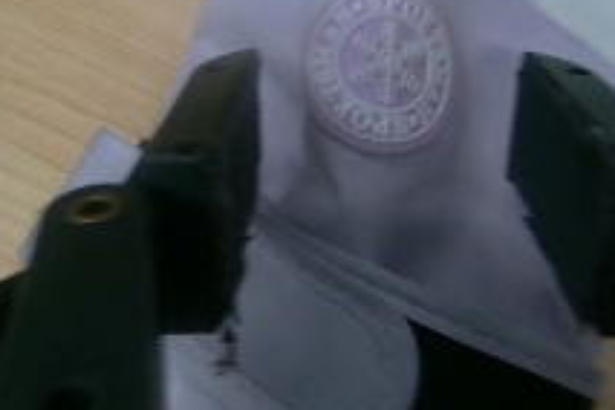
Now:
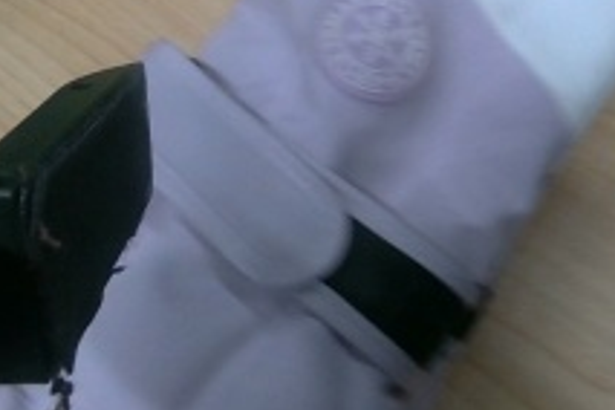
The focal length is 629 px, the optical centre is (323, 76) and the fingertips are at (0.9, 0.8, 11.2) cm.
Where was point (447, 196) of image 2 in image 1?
[509, 259]
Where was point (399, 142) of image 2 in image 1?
[446, 201]
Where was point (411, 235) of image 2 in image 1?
[481, 325]
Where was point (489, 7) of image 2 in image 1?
out of view
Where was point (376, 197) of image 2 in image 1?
[434, 286]
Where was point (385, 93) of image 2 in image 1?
[415, 137]
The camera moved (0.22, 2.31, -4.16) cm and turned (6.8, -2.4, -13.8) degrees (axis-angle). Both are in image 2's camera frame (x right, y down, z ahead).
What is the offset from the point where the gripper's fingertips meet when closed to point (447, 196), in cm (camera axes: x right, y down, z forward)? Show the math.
Match in image 1: (509, 259)
Lens distortion: small
Without the rotation = (509, 259) rotated by (-6.8, 2.4, 13.8) degrees = (486, 391)
Shift in y = 391 - 196 = 195 px
Pixels from centre = 391 - 76 = 315 px
Depth = (focal length * move down - pixels from centre * move ahead) / shift = (629 * 2.31 - 315 * (-4.16)) / 195 = (1452.99 - (-1310.4)) / 195 = 2763.39 / 195 = 14.2 cm
Right of the camera = (x - centre x) * depth / focal length = (447 - 323) * 14.2 / 629 = 2.8 cm
Down from the camera = (y - centre y) * depth / focal length = (196 - 76) * 14.2 / 629 = 2.7 cm
Offset = (right, down, depth) - fingertips = (2.8, 2.7, 14.2) - (0.9, 0.8, 11.2) = (1.9, 1.9, 3.0) cm
Between the fingers? no
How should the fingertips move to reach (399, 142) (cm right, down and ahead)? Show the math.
Match in image 1: (446, 201)
Lens distortion: small
Without the rotation = (446, 201) rotated by (-6.8, 2.4, 13.8) degrees = (434, 312)
Shift in y = 312 - 142 = 170 px
Pixels from centre = 312 - 76 = 236 px
Depth = (focal length * move down - pixels from centre * move ahead) / shift = (629 * 2.31 - 236 * (-4.16)) / 170 = (1452.99 - (-981.76)) / 170 = 2434.75 / 170 = 14.3 cm
Right of the camera = (x - centre x) * depth / focal length = (399 - 323) * 14.3 / 629 = 1.7 cm
Down from the camera = (y - centre y) * depth / focal length = (142 - 76) * 14.3 / 629 = 1.5 cm
Offset = (right, down, depth) - fingertips = (1.7, 1.5, 14.3) - (0.9, 0.8, 11.2) = (0.8, 0.7, 3.1) cm
Between the fingers? no
